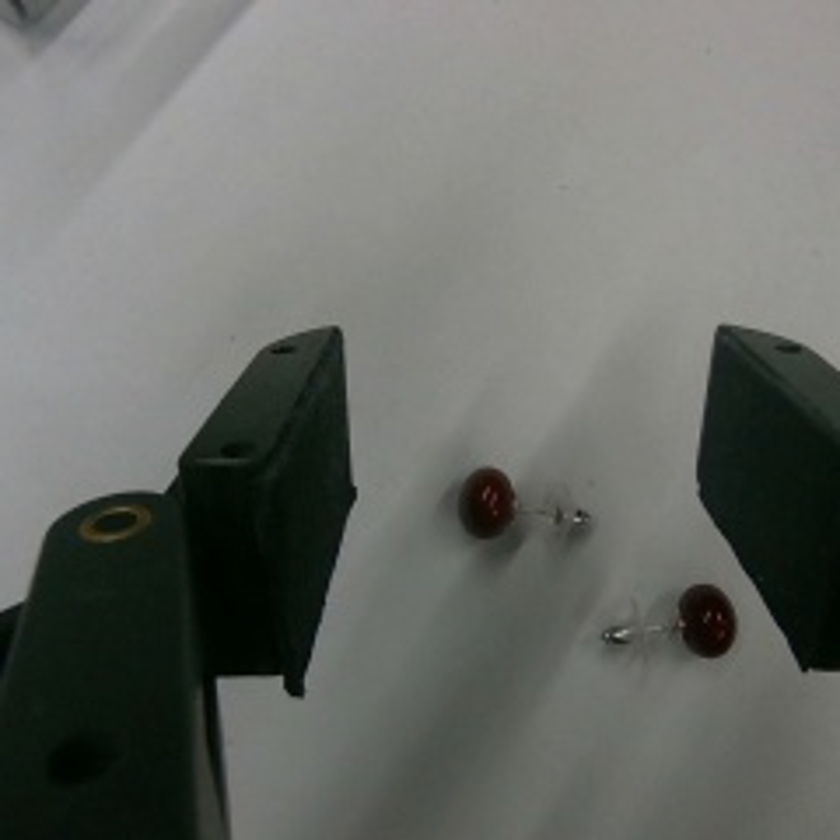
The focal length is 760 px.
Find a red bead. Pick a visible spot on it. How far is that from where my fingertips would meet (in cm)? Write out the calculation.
Where the fingertips would meet: pixel (544, 433), depth ≈ 11.2 cm
Red bead: pixel (488, 498), depth ≈ 12.3 cm
Forward = object depth − fingertip depth = 12.3 − 11.2 = 1.1 cm
Right of the fingertips ≈ -0.8 cm
Down from the fingertips ≈ 1.1 cm
Total distance = √(forward² + right² + down²) = √(1.1² + (-0.8)² + 1.1²) = 1.7 cm
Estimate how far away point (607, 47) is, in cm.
14.8
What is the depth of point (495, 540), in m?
0.13
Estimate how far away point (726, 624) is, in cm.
11.9
